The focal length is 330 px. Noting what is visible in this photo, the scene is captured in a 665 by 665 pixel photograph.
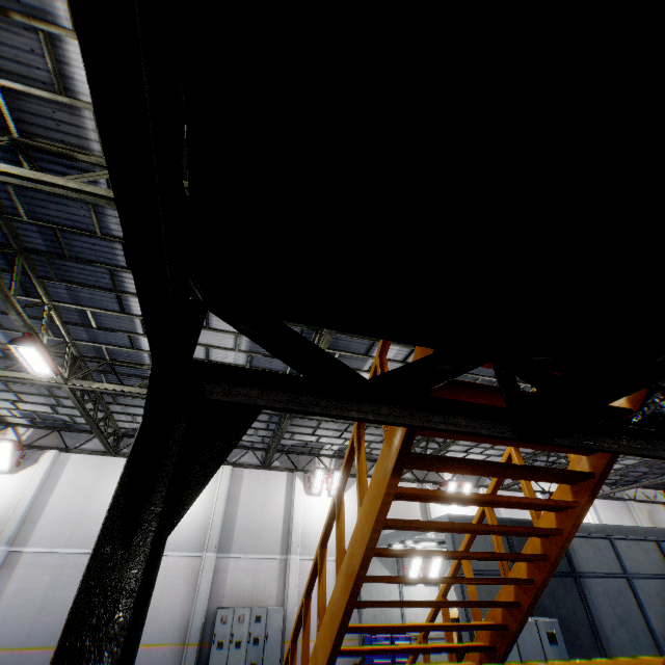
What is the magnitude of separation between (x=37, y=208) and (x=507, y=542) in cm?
1485

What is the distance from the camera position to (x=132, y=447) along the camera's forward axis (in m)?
1.25

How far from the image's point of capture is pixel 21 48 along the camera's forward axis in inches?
200

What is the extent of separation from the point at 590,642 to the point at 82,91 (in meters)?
16.9

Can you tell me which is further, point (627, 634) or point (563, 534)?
point (627, 634)

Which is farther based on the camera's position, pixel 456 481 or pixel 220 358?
pixel 456 481

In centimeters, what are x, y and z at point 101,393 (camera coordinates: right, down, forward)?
(-952, 250, 1369)

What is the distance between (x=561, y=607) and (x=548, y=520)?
29.2ft

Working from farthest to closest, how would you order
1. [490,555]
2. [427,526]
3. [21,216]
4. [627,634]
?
[627,634] → [21,216] → [490,555] → [427,526]

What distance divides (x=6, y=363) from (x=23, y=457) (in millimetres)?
6450

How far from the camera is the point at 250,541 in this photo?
16.1 meters

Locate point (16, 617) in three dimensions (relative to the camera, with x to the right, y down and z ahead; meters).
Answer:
(-11.96, 10.78, 12.57)

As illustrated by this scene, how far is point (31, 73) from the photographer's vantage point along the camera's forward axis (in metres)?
5.31

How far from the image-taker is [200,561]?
15.1 metres

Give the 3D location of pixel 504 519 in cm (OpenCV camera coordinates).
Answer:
(529, 574, 1023)

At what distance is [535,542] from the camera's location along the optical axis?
3.69 metres

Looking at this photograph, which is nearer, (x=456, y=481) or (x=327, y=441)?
(x=327, y=441)

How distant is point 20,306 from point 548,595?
1590 cm

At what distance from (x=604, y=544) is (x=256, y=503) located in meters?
14.4

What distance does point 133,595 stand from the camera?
1.01 m

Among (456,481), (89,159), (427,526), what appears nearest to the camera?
(427,526)

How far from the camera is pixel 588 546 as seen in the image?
34.6 ft

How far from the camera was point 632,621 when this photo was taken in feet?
31.3
